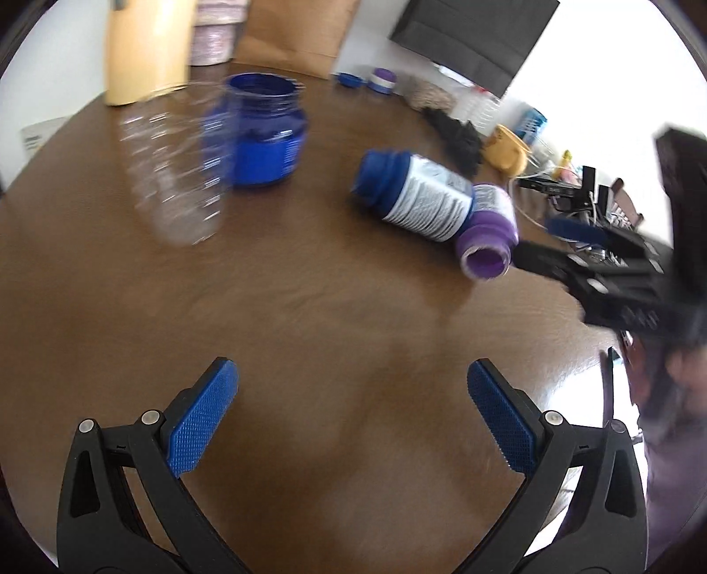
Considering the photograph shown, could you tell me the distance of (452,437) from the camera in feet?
0.505

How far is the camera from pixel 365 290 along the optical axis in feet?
0.635

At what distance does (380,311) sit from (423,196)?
93 millimetres

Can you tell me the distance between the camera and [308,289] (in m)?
0.178

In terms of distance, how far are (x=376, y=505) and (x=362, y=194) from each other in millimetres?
222

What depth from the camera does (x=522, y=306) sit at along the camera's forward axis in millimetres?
255

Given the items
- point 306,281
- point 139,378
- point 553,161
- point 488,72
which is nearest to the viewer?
point 139,378

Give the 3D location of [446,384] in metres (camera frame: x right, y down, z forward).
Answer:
(0.068, 0.073, 0.175)

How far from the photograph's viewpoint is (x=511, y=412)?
0.231 feet

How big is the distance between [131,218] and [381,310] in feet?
0.669

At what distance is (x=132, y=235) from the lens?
0.489ft

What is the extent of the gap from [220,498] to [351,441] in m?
0.081

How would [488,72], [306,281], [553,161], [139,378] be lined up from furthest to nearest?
[553,161] → [488,72] → [306,281] → [139,378]

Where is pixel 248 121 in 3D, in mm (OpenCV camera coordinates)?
(-71, -110, 156)

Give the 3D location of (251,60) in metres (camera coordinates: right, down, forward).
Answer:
(-0.196, -0.437, 0.383)

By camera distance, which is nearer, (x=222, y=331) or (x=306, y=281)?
(x=222, y=331)

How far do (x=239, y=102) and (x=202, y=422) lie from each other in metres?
0.182

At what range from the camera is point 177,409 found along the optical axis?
0.067 meters

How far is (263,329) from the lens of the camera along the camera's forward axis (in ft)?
0.505

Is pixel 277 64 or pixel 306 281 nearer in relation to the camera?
pixel 306 281

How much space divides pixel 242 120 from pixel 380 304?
0.164 m

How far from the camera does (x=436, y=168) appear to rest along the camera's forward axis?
0.660ft

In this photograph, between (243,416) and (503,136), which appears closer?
(243,416)
